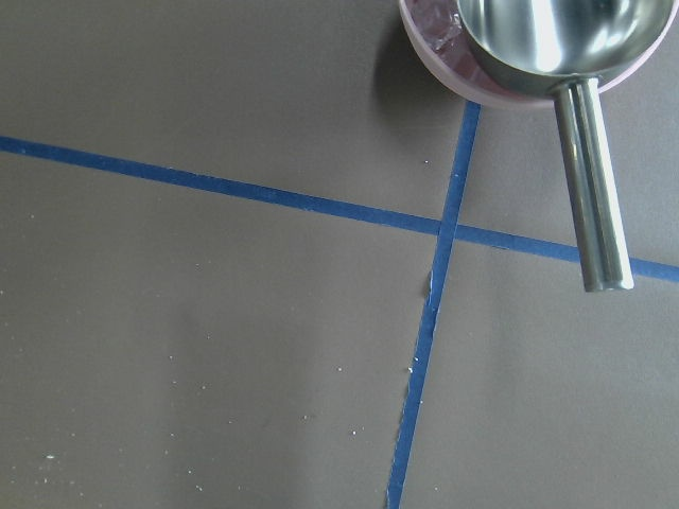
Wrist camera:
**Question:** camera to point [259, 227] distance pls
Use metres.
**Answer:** I'd say 0.325 metres.

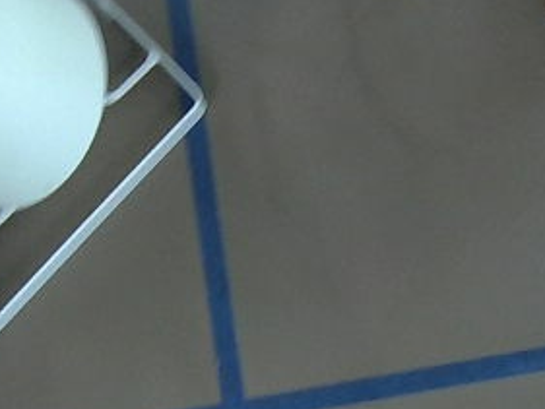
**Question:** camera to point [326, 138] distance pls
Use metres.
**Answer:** I'd say 0.388 metres.

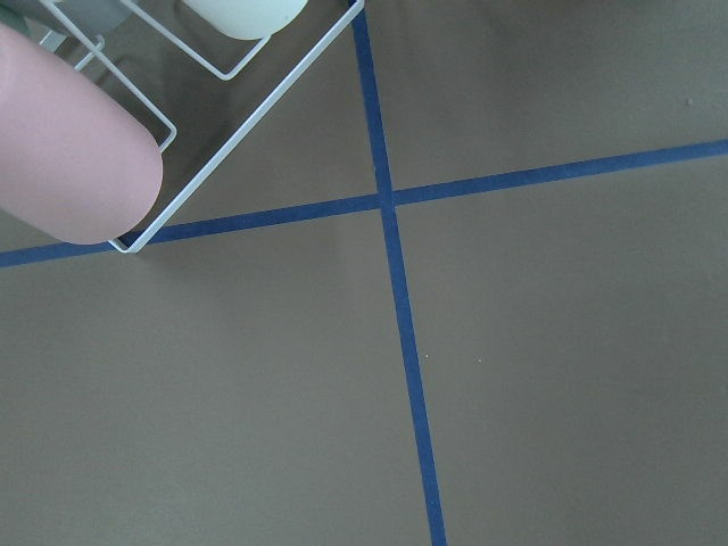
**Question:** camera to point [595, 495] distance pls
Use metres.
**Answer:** I'd say 0.354 metres.

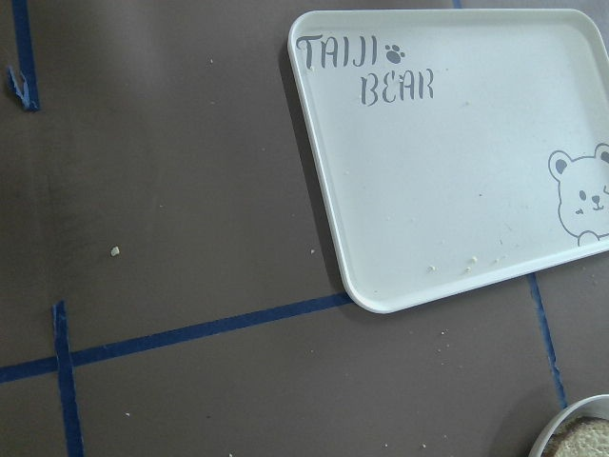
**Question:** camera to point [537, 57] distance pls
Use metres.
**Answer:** I'd say 0.475 metres.

